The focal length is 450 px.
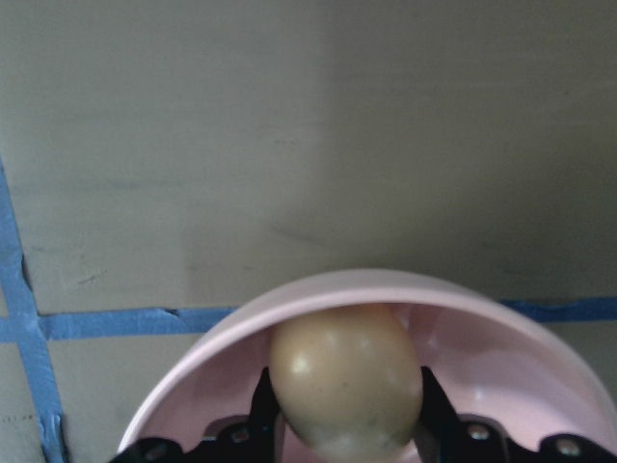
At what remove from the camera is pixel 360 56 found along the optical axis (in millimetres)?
132

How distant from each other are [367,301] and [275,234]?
37mm

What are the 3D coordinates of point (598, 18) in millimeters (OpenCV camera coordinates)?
(85, -63, 132)

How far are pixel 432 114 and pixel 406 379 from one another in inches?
3.16

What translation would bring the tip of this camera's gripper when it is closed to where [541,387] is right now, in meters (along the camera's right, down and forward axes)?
(0.071, -0.002, 0.001)

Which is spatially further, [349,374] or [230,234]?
[230,234]

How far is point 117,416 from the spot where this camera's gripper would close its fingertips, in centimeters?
8.6

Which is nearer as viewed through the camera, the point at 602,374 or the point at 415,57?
the point at 415,57

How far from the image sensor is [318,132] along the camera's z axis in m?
0.14

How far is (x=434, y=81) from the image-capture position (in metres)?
0.14

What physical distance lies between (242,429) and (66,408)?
0.09 metres

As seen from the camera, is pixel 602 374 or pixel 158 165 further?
pixel 602 374

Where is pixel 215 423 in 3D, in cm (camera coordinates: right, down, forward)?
(-2.7, 5.3, 12.2)

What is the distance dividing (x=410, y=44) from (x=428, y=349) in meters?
0.10

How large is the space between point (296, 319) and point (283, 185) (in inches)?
1.66

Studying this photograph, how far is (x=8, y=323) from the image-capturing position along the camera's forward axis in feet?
0.50

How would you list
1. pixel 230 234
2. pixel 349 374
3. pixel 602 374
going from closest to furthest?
pixel 349 374 < pixel 230 234 < pixel 602 374

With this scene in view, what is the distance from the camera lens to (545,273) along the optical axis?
158 millimetres

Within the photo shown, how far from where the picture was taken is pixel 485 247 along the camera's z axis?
0.15 metres

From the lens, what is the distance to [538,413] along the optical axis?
15.8 cm

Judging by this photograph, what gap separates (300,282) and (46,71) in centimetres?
9.9

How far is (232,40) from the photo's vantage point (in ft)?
0.42

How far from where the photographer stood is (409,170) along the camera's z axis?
143 millimetres

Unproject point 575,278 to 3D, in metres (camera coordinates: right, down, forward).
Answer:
(0.094, 0.017, 0.159)

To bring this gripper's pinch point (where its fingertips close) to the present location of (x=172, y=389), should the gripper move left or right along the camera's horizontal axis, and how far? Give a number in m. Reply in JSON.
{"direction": "left", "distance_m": 0.057}

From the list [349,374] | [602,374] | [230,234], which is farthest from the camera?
[602,374]
